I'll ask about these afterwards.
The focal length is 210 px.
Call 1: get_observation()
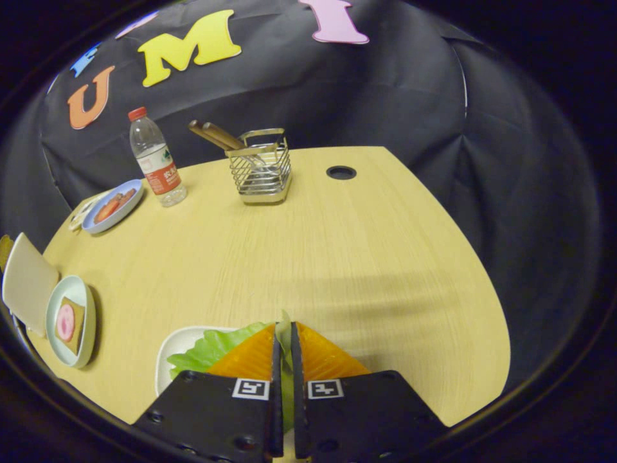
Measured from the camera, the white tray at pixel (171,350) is 13cm away.
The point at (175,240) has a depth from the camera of 27cm.
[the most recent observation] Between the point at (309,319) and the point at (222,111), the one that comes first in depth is the point at (309,319).
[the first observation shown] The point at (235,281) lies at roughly 21cm from the camera.
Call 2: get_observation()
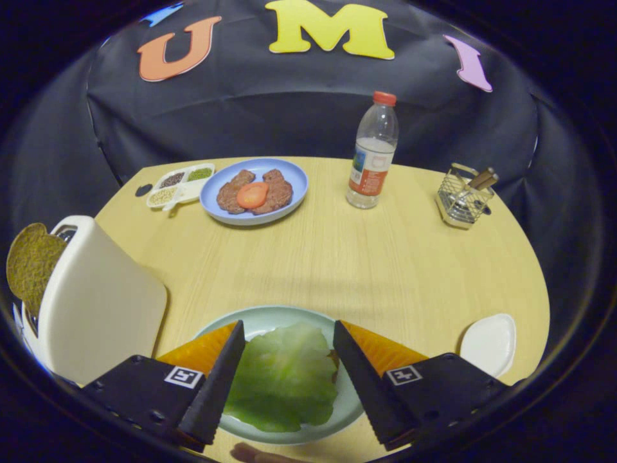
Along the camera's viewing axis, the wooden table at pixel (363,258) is 30cm out.
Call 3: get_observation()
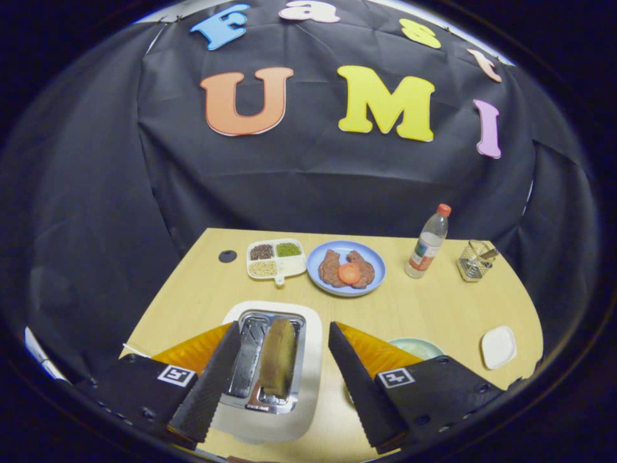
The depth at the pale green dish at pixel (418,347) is 30cm.
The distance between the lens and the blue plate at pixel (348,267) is 51cm.
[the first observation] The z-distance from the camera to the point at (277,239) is 26cm.
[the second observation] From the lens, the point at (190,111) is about 46cm away.
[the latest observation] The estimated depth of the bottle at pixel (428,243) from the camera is 44cm.
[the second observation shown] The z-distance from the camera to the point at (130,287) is 15cm.
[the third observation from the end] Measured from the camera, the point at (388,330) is 16cm away.
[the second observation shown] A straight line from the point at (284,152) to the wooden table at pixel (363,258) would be 48cm long.
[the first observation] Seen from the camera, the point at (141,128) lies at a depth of 22cm.
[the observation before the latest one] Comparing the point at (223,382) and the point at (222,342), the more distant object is the point at (222,342).
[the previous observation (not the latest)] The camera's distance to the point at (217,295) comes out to 24cm.
